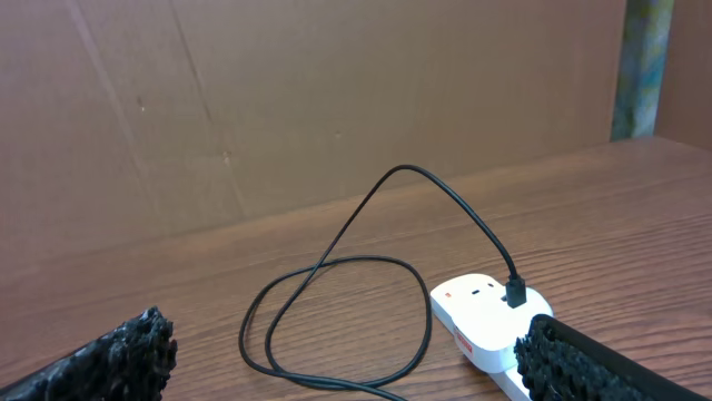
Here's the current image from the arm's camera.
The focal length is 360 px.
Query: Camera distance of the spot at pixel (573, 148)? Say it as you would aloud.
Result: six hundred thirty-seven millimetres
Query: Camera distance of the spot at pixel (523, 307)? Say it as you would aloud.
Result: two hundred sixty millimetres
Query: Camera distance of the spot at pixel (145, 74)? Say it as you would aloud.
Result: five hundred forty-eight millimetres
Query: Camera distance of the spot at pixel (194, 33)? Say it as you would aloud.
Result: five hundred thirty-two millimetres
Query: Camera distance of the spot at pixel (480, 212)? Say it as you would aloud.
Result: five hundred nine millimetres
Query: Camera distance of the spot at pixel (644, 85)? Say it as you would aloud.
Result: six hundred five millimetres
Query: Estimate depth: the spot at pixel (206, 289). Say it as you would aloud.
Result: four hundred seventy millimetres
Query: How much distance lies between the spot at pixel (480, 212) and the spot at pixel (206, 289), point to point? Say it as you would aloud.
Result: three hundred eighty-six millimetres
